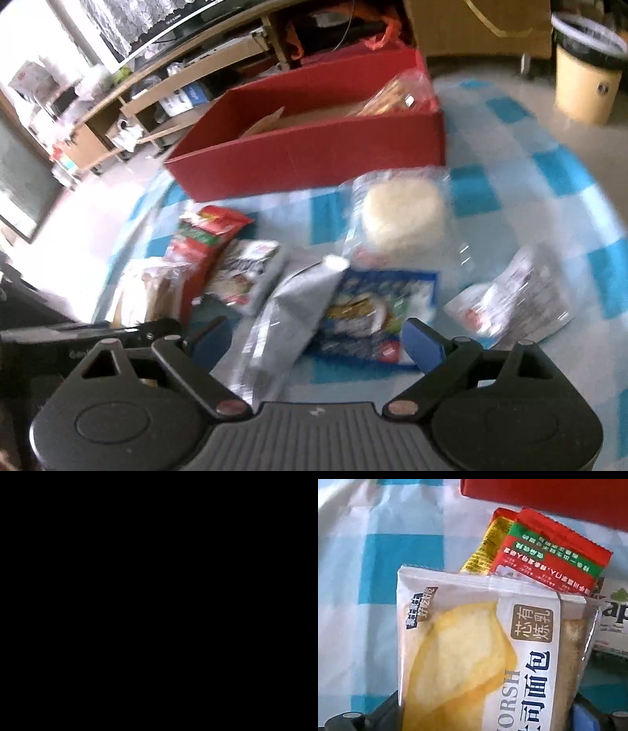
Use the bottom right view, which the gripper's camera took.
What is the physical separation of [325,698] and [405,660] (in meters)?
0.07

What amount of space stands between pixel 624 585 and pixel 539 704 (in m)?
0.11

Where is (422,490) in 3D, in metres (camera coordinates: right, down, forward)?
(-0.040, -0.089, 0.253)

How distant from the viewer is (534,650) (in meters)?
0.13

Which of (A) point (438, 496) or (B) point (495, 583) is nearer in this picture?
(B) point (495, 583)

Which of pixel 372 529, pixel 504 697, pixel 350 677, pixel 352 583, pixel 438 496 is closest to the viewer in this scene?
pixel 504 697

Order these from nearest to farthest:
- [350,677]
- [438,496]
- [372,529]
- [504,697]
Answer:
[504,697]
[350,677]
[372,529]
[438,496]

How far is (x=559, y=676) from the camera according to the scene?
126 mm

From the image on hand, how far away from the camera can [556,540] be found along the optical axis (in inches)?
7.31

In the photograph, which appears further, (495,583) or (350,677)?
(350,677)

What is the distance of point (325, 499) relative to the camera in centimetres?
23.9

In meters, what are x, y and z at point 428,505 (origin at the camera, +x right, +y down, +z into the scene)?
(-0.034, -0.074, 0.245)

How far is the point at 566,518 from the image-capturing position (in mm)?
254

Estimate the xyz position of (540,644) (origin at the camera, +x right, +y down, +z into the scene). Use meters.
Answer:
(0.026, 0.015, 0.130)

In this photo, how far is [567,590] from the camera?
17.4cm

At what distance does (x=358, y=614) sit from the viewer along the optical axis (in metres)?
0.19

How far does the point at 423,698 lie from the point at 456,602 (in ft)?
0.13

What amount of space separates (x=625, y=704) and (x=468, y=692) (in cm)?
10.8

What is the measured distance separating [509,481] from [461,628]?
0.477ft

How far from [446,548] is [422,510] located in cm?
4.1

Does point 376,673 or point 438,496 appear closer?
point 376,673

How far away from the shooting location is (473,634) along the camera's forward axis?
133mm

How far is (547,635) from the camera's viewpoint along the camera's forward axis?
13.2 centimetres
